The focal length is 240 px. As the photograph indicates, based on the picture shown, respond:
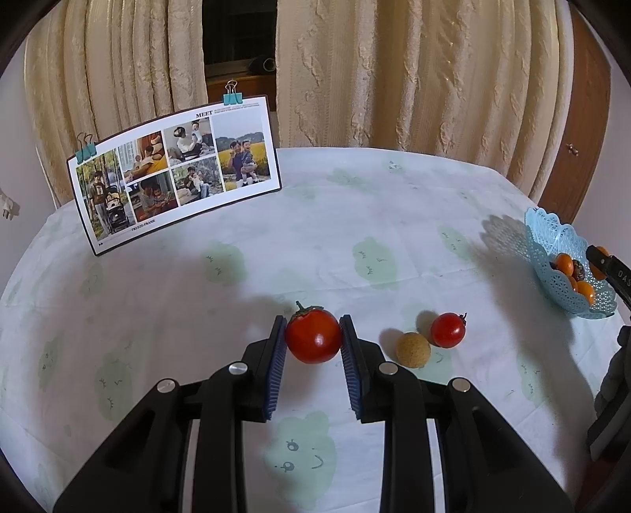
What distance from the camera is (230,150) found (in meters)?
0.286

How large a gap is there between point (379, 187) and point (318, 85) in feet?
1.249

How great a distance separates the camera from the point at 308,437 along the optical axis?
0.125 meters

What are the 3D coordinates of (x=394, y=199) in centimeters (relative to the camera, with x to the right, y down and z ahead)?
(12.0, -8.9, 33.3)

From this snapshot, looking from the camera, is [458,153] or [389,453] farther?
[458,153]

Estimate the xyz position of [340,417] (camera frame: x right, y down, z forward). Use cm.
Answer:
(1.8, 10.4, 13.6)

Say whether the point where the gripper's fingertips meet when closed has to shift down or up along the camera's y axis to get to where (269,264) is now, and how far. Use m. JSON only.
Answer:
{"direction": "up", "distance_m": 0.030}

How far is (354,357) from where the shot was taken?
0.276 feet

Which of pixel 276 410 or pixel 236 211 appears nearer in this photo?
pixel 276 410

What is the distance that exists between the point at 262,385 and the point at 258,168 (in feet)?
0.995

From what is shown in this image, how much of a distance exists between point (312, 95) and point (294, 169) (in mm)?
316

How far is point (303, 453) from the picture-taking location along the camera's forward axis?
0.117 meters

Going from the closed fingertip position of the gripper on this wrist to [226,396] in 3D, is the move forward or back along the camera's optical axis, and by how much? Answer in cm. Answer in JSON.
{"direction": "back", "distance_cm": 7.0}

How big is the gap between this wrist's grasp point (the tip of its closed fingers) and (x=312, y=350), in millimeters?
30

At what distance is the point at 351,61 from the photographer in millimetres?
423

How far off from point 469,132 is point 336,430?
0.949 metres

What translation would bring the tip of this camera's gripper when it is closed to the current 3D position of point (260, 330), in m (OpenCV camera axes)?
(-0.042, 0.020, 0.053)

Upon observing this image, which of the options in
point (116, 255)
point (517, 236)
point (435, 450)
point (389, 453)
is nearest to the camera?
point (389, 453)

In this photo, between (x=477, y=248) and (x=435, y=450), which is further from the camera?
(x=477, y=248)

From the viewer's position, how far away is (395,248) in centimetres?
25.7

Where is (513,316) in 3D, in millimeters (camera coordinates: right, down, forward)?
(212, 59, 187)

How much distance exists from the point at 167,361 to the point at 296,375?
10.4 centimetres

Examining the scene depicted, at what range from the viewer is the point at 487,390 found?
0.138m

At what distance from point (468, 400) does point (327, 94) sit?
2.166ft

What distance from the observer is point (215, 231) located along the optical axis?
0.893ft

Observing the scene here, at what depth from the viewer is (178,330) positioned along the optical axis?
0.177 m

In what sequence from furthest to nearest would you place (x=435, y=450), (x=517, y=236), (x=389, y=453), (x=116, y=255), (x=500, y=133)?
(x=500, y=133)
(x=517, y=236)
(x=116, y=255)
(x=435, y=450)
(x=389, y=453)
